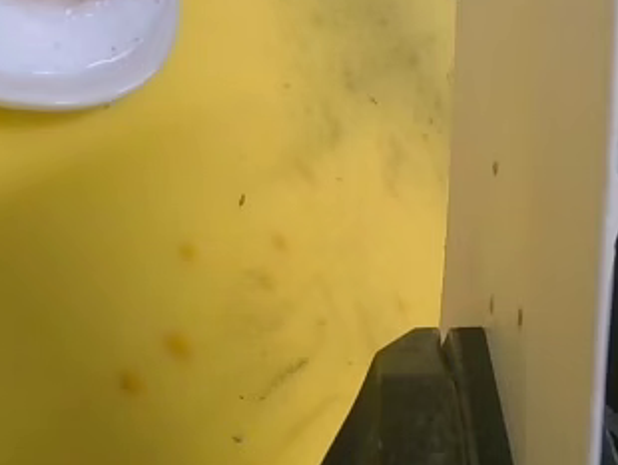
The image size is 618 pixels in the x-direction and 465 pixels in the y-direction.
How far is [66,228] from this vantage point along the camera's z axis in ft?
0.517

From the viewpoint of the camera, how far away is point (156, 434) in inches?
5.78

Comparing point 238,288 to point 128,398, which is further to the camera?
point 238,288

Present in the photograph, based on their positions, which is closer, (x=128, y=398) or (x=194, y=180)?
(x=128, y=398)

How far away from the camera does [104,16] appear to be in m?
0.177

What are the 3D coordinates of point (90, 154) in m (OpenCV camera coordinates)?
(-0.045, -0.016, 0.173)

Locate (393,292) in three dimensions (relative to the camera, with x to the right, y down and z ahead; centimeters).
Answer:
(2.7, 1.9, 24.1)

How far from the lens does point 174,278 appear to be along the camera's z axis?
0.562 feet

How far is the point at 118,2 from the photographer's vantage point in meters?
0.182

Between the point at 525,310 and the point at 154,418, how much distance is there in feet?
0.330

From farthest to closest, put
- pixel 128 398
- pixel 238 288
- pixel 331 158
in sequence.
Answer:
1. pixel 331 158
2. pixel 238 288
3. pixel 128 398

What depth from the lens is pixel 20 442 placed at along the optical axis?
0.127 meters

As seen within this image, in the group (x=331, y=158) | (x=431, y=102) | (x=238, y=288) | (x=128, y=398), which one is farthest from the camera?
(x=431, y=102)

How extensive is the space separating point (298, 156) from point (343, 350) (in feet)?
0.205

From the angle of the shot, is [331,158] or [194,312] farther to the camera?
[331,158]

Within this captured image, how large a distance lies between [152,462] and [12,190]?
2.23 inches

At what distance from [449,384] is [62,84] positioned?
0.377ft

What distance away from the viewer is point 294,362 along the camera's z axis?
0.616ft

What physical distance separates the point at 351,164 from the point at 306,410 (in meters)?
0.101

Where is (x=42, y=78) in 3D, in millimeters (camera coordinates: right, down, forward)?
(-49, -28, 157)

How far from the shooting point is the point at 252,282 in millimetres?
190

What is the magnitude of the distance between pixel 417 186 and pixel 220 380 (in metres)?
0.146

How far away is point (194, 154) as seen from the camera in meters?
0.198
